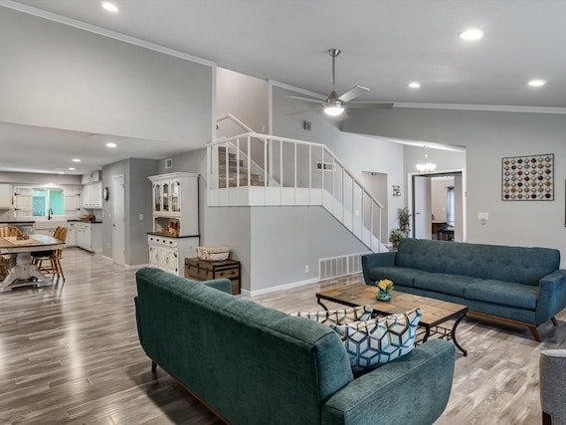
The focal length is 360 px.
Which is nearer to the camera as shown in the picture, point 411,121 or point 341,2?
point 341,2

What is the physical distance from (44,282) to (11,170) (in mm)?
6282

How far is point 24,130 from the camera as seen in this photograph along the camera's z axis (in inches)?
194

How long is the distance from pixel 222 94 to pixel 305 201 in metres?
4.24

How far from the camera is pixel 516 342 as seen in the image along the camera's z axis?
3.51m

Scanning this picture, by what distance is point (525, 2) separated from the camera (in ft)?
9.08

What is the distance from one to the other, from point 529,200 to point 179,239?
19.4 feet

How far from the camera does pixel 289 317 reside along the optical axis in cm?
169

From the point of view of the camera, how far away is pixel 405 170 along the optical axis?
34.3 ft

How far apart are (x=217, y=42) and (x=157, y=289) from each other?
3955 millimetres

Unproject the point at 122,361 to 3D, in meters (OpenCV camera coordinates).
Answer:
(-1.44, 1.35, 3.26)

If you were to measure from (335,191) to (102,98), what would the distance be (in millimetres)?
5366

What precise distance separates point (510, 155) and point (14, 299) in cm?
812

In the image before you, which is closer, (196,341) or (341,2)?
(196,341)

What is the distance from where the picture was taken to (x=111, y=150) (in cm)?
675

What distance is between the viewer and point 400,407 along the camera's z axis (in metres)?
1.63

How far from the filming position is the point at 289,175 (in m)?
7.65

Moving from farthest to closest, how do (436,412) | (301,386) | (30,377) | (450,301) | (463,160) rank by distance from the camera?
(463,160) → (450,301) → (30,377) → (436,412) → (301,386)

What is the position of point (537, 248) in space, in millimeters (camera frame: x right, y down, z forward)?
(3013, 424, 4098)

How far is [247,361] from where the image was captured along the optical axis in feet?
5.80

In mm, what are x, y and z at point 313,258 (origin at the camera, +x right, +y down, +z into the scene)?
(556, 819, 6336)

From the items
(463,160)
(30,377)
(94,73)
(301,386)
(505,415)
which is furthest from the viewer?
(463,160)

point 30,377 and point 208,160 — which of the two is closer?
point 30,377
